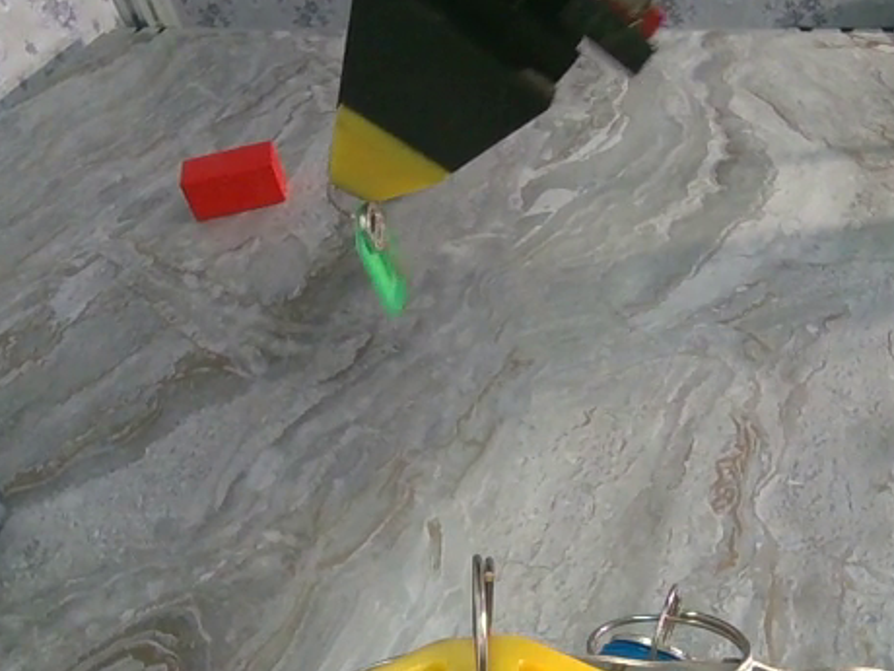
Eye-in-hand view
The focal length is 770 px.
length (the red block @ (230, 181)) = 6cm
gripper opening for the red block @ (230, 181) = 4cm
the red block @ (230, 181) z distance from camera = 48cm
